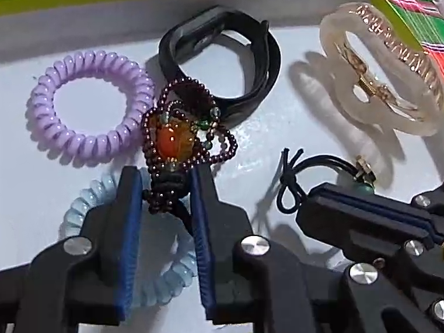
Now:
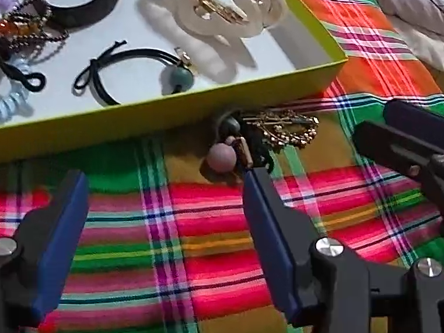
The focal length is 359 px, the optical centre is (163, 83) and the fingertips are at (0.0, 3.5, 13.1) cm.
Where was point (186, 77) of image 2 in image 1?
[368, 194]
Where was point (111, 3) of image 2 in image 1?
[271, 81]
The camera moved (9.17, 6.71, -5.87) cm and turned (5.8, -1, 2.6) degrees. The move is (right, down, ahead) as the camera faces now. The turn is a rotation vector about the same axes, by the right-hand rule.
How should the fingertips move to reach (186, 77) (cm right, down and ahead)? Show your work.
In image 1: (368, 194)
Lens distortion: too large to triangulate
Estimated depth ~ 19.8 cm
Right of the camera = (x - centre x) * depth / focal length = (186 - 163) * 19.8 / 359 = 1.3 cm
Down from the camera = (y - centre y) * depth / focal length = (77 - 83) * 19.8 / 359 = -0.3 cm
From the fingertips = (right, down, depth) - fingertips = (1.3, -0.3, 19.8) - (0.0, 3.5, 13.1) = (1.3, -3.8, 6.7) cm
Is that point where the fingertips would close? no
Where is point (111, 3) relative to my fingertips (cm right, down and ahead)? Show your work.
In image 1: (271, 81)
Lens distortion: small
Corrected for the turn = (271, 81) rotated by (-5.8, 1, -2.6) degrees = (279, 112)
Disparity in x = 279 - 111 = 168 px
Pixels from centre = 279 - 163 = 116 px
Depth = (focal length * move right - pixels from centre * move ahead) / disparity = (359 * 9.17 - 116 * (-5.87)) / 168 = (3292.03 - (-680.92)) / 168 = 3972.95 / 168 = 23.6 cm
Right of the camera ~ -3.5 cm
Down from the camera ~ -5.4 cm
From the fingertips = (right, down, depth) - fingertips = (-3.5, -5.4, 23.6) - (0.0, 3.5, 13.1) = (-3.5, -8.9, 10.5) cm
Is that point where the fingertips would close? no
